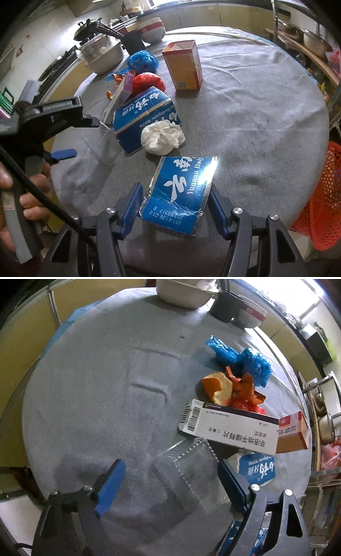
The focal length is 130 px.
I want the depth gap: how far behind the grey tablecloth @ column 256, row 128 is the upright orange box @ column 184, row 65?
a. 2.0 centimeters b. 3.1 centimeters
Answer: b.
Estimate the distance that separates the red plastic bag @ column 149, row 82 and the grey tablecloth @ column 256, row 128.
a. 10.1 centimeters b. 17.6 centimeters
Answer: b.
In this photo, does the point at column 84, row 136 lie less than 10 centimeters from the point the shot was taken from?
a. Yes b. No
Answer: b.
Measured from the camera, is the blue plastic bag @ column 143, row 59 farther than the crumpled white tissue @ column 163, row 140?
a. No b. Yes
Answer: b.
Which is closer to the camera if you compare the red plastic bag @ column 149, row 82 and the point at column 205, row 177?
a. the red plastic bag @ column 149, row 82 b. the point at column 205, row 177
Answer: b.
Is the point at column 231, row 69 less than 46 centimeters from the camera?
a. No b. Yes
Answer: b.
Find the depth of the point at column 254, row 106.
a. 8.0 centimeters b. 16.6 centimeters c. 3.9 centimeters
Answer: b.
